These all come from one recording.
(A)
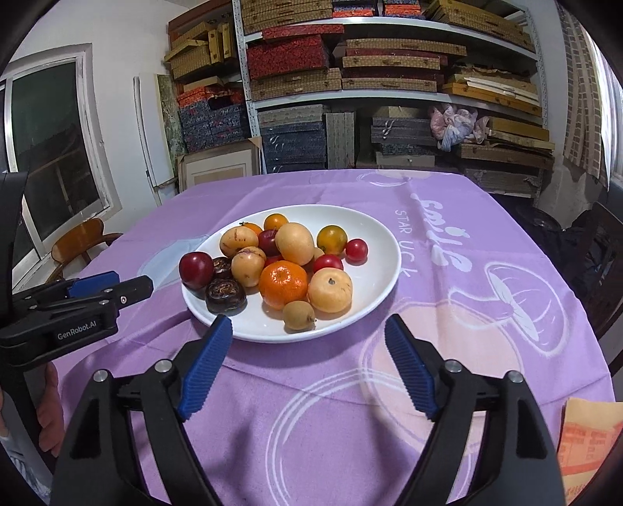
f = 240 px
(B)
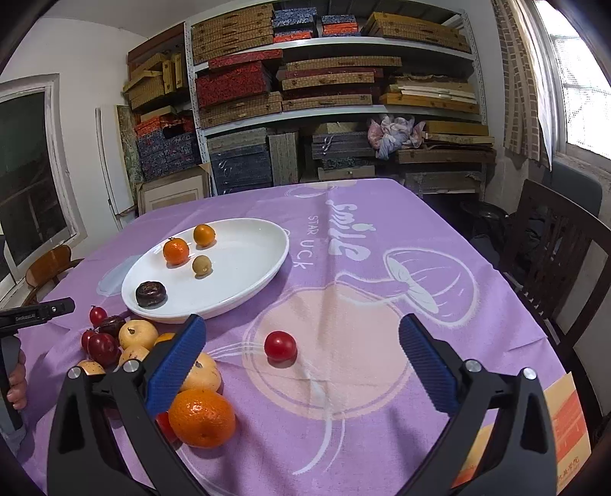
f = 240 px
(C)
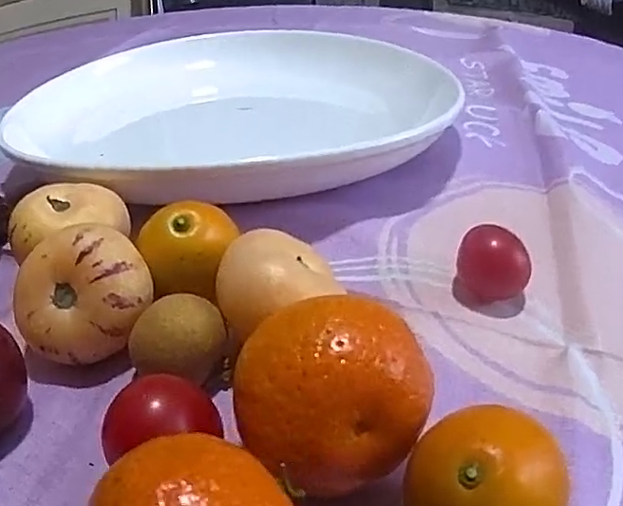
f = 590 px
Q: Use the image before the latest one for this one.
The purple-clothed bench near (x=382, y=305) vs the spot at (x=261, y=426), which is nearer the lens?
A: The closer one is the spot at (x=261, y=426).
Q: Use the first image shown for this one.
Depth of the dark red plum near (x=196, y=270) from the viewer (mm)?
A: Close to 231 mm.
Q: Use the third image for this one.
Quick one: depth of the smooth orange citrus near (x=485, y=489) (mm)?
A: It's roughly 103 mm from the lens.
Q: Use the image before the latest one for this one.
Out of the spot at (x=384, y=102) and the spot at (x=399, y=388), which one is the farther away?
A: The spot at (x=384, y=102) is deeper.
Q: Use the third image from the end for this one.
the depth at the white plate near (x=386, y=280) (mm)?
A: That's 223 mm.
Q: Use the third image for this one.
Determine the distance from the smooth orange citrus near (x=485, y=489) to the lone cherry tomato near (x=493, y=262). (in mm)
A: My estimate is 106 mm.
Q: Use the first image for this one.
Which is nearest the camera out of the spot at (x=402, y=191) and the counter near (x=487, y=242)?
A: That's the counter near (x=487, y=242).
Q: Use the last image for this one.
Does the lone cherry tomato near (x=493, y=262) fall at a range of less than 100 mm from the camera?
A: no
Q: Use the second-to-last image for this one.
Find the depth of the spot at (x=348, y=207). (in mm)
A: Roughly 499 mm.
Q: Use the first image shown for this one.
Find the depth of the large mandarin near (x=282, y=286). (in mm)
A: Around 213 mm.
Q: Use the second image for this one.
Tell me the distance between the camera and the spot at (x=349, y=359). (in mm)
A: It's 183 mm away.
